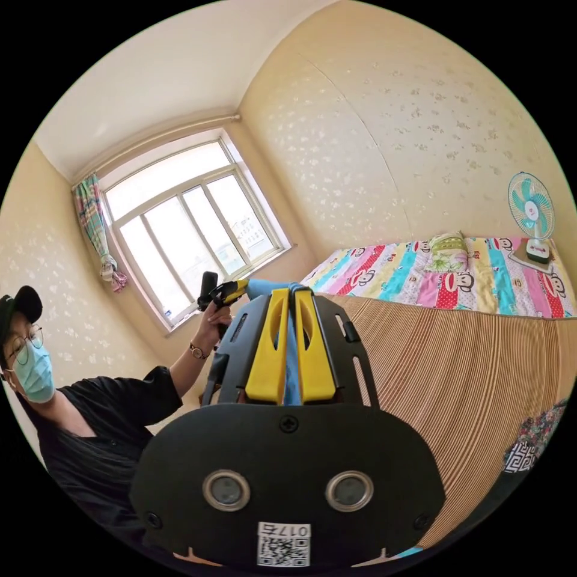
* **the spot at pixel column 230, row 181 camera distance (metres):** 1.92
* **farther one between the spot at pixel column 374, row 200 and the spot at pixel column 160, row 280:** spot at pixel column 160, row 280
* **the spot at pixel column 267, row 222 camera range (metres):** 2.17
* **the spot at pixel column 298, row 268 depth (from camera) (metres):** 2.23
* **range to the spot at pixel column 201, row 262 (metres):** 1.84
